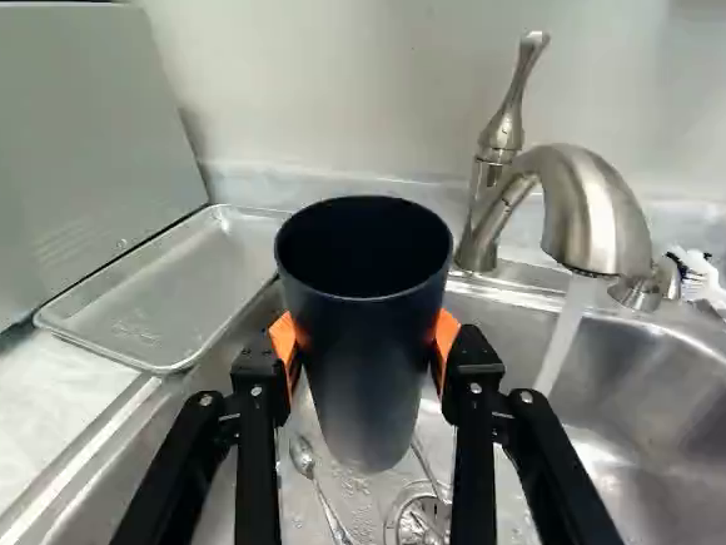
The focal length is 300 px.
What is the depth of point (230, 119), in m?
0.519
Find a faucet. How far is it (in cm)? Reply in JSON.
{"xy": [595, 223], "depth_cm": 15.6}
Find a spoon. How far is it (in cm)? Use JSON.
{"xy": [299, 449], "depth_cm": 41.9}
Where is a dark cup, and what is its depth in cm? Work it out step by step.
Location: (361, 259)
Edge pixels: (325, 437), (373, 196)
Size in pixels = sqrt((373 - 325)**2 + (437 - 196)**2) = 246 px
True size ~ 13.6 cm
Distance from the camera = focal length * true size / size in pixels = 300 * 13.6 / 246 = 16.6 cm
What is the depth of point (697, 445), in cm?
30.0
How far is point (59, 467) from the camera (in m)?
0.230
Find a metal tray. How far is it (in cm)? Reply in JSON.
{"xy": [149, 311], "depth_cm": 36.5}
